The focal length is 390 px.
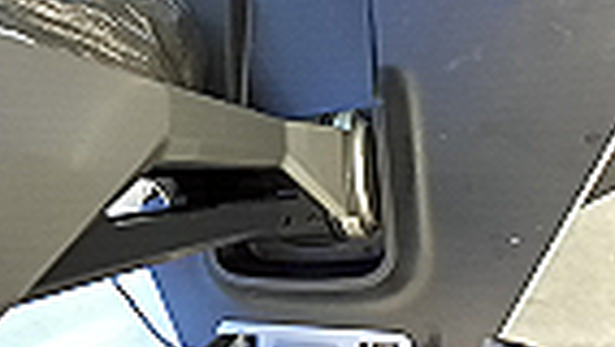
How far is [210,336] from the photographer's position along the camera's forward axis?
49.6 centimetres

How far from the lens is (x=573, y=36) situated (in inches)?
13.60

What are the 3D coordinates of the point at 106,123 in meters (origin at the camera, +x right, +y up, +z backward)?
(-0.079, 0.020, -0.155)

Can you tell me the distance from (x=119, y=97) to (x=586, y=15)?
0.387m

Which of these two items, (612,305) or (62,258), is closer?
(62,258)

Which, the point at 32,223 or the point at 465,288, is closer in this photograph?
the point at 32,223

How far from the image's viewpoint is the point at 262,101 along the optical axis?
505 millimetres

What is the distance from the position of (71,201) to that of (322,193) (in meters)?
0.190

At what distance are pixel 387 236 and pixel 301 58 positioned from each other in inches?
10.00

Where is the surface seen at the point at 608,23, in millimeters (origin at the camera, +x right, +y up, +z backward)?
(260, 129, -334)

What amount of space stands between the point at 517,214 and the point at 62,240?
0.348 m

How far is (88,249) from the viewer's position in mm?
161

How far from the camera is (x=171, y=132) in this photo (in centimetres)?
18.0

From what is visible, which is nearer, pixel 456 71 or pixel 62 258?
pixel 62 258

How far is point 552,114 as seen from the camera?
347mm

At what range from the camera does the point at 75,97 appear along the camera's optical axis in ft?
0.480

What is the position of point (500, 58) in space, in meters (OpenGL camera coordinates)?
(0.182, 0.109, -0.367)

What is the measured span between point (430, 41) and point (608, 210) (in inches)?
15.98

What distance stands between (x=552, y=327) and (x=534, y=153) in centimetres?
40.3

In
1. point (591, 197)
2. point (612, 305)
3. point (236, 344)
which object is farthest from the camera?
point (612, 305)

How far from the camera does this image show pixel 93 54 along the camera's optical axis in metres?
0.311

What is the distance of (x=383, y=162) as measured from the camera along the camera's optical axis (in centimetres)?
36.9

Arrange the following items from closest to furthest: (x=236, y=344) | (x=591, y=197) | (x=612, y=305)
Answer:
1. (x=236, y=344)
2. (x=591, y=197)
3. (x=612, y=305)
